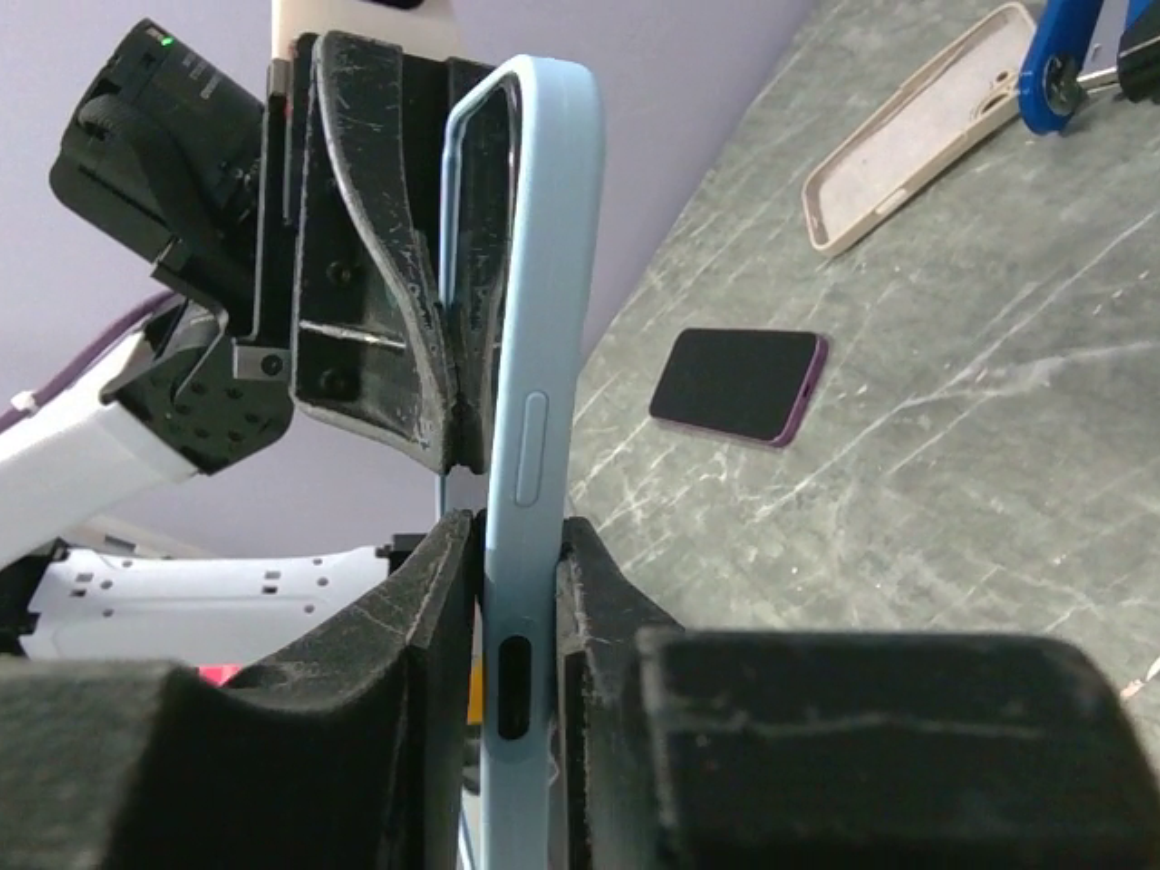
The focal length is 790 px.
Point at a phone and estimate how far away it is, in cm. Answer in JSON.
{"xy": [740, 372], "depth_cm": 50.5}
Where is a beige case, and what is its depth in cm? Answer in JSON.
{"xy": [948, 107], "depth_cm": 44.0}
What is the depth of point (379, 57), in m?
0.20
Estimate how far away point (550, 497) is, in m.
0.12
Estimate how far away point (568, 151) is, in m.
0.11
